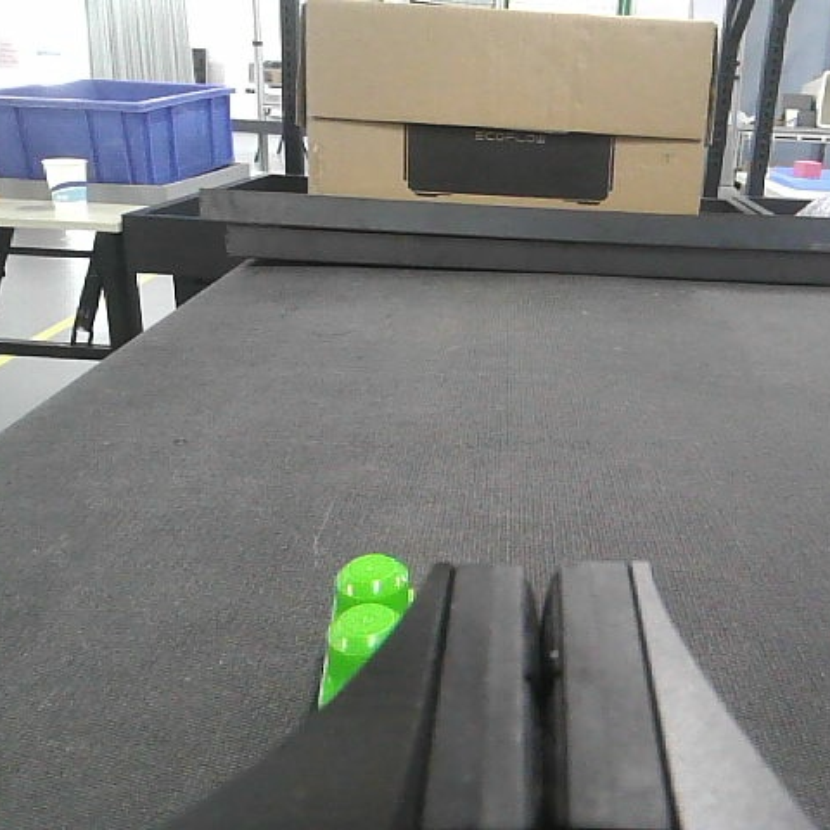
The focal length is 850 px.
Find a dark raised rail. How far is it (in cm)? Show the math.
Location: (649, 251)
Edges: (647, 276), (650, 214)
Size in the image = √((650 − 647)² + (276 − 214)²) = 62 px
Actual size ≈ 7.3 cm
Depth = focal length × actual size ÷ size in the image = 850 × 7.3 ÷ 62 = 100.1 cm
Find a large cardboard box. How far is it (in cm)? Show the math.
Location: (512, 102)
Edges: (304, 95), (710, 120)
Size in the image = √((710 − 304)² + (120 − 95)²) = 407 px
Actual size ≈ 45.9 cm
Depth = focal length × actual size ÷ size in the image = 850 × 45.9 ÷ 407 = 95.9 cm
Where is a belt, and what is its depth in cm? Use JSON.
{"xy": [718, 434], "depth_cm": 57.2}
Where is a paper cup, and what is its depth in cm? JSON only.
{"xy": [64, 178], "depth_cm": 141.4}
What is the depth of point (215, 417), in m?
0.568
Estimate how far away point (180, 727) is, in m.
0.304
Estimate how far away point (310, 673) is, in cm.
33.2
